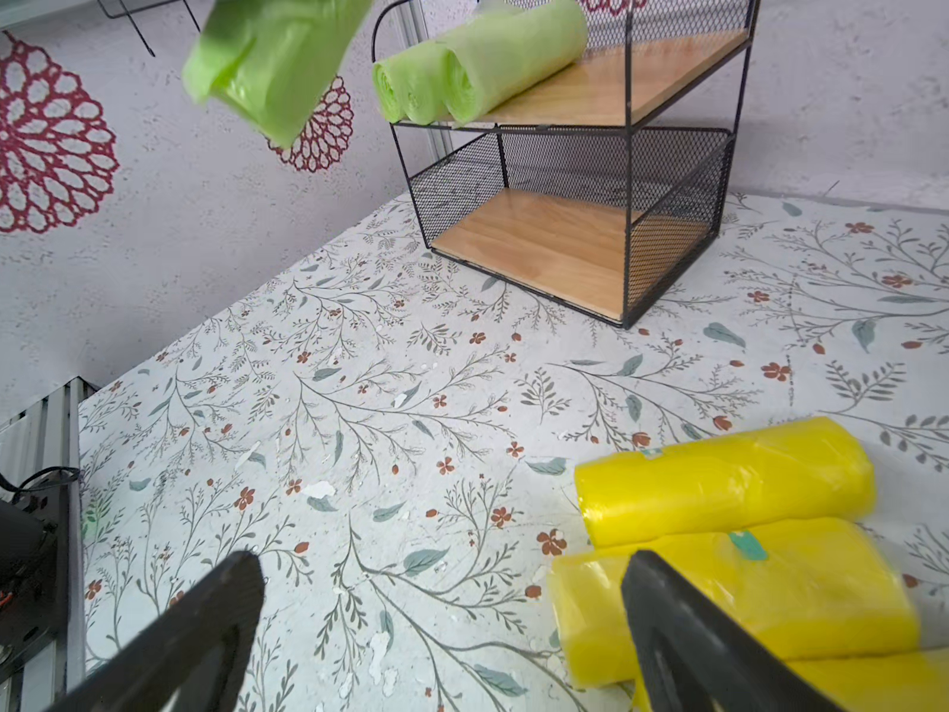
remaining stroke from the fingertips to the outermost yellow roll at column 796, row 470 (centimeters): 9.2
fingertip approach offset of the green roll at column 508, row 53 (centimeters): 32.4
Up/down (gripper camera) from the tool axis to the green roll at column 508, row 53: up
the outermost yellow roll at column 796, row 470 offset left or right of the jaws (centimeters; positive means right): 17.7
the green roll at column 508, row 53 side-to-side offset from the jaws (centimeters; count right as positive): 5.0
